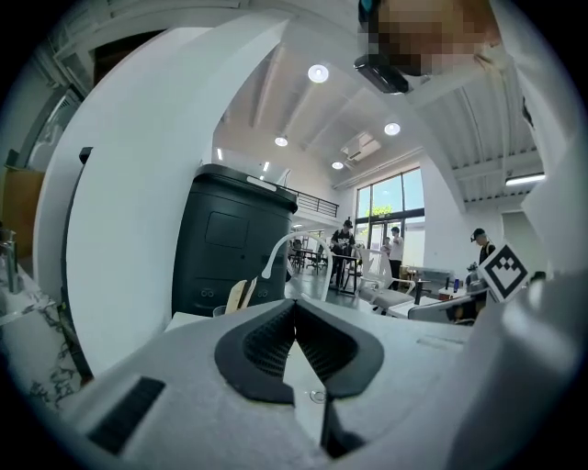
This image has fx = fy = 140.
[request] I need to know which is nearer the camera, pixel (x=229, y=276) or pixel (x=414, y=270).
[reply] pixel (x=229, y=276)
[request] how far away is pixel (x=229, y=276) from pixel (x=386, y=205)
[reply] 19.9 ft
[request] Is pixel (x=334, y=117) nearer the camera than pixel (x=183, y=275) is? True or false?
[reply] false
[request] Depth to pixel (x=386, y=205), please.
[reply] 16.2 ft
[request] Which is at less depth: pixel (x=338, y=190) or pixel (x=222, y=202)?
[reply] pixel (x=222, y=202)
